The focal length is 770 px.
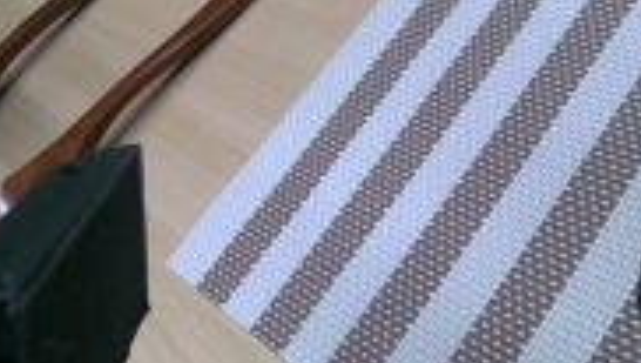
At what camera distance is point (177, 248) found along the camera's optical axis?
0.202 metres

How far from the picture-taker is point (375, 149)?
0.619 feet

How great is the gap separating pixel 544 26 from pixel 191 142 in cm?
10.4

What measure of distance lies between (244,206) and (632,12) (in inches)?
4.13

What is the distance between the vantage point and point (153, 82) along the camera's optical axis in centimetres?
25.2

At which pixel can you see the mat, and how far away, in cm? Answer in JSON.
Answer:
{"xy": [632, 121], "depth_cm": 15.9}

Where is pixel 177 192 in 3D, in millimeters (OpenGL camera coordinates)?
(-40, -3, -215)

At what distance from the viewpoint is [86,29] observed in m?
0.294

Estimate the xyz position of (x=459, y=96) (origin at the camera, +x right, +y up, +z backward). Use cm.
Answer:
(3.4, 2.1, -18.5)

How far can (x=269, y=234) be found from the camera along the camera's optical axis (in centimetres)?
18.9

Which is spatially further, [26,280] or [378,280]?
[378,280]

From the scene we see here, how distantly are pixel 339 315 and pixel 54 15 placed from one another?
0.640ft

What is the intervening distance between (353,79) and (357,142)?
2.3 cm

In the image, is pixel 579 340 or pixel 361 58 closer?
pixel 579 340

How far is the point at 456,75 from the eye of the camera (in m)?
0.189

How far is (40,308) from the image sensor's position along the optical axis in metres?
0.068

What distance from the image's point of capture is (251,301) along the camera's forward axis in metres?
0.180

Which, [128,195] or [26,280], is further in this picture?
[128,195]
